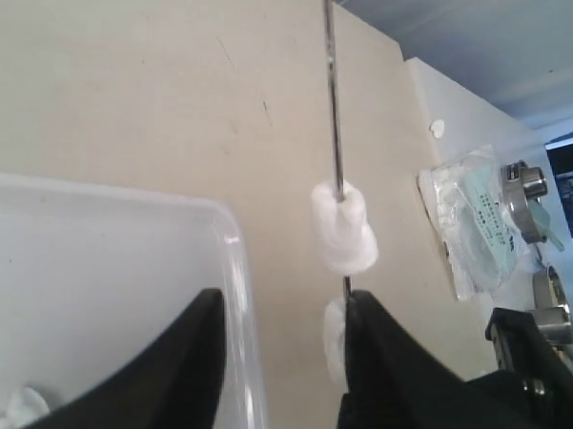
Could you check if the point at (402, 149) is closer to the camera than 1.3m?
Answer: yes
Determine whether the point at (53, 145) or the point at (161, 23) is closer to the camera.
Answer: point at (53, 145)
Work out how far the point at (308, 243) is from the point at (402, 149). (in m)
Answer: 0.334
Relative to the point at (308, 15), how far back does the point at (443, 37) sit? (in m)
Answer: 0.474
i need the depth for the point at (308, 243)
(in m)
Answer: 0.442
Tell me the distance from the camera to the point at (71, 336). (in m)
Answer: 0.243
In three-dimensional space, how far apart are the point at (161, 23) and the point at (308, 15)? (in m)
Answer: 0.266
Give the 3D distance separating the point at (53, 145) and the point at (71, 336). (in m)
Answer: 0.105
